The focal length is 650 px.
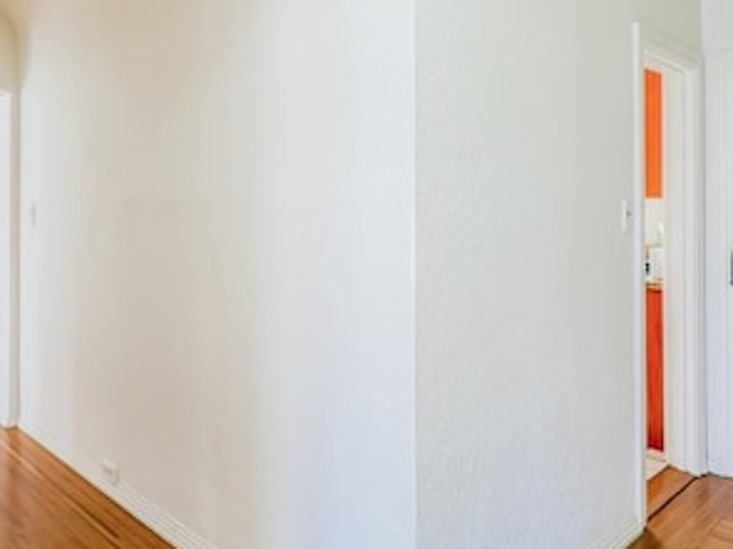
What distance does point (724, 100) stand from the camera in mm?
3498

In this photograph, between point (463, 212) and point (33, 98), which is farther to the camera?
point (33, 98)

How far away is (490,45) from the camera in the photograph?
78.3 inches

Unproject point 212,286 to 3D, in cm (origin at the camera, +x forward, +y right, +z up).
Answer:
(238, -58, -4)

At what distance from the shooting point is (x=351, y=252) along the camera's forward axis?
1.92 m

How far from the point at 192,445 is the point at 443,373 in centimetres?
114

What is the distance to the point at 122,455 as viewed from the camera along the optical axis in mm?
2887

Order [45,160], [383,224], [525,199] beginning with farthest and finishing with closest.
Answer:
[45,160] → [525,199] → [383,224]

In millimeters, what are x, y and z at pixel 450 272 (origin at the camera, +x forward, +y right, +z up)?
(1895, 216, 19)

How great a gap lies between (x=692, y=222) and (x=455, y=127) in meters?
2.09

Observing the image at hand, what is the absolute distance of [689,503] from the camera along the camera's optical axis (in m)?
3.40

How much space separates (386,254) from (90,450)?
6.82 feet

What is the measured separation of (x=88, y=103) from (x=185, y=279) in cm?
115

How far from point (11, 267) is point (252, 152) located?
2.28 meters

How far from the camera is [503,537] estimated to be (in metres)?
2.21

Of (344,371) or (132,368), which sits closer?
(344,371)

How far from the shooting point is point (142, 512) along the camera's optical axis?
9.09 ft

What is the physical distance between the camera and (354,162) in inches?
73.6

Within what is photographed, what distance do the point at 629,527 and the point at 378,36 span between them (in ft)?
7.33

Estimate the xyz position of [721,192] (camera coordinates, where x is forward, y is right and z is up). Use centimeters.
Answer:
(356, 170, 44)

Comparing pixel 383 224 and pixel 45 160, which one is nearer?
pixel 383 224

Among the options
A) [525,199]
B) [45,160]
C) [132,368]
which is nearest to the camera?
[525,199]

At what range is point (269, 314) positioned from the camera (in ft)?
7.15
